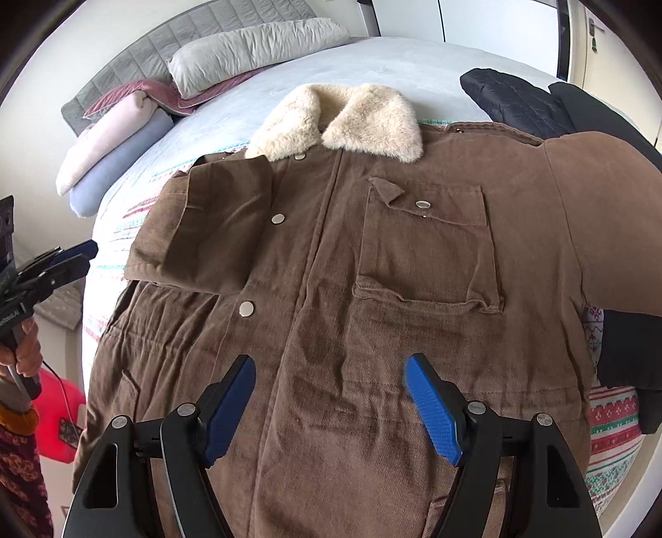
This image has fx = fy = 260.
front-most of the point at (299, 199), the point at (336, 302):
point at (336, 302)
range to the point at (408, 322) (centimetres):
18
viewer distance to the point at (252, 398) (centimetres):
18
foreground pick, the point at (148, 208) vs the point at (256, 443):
point at (256, 443)
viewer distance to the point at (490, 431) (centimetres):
6
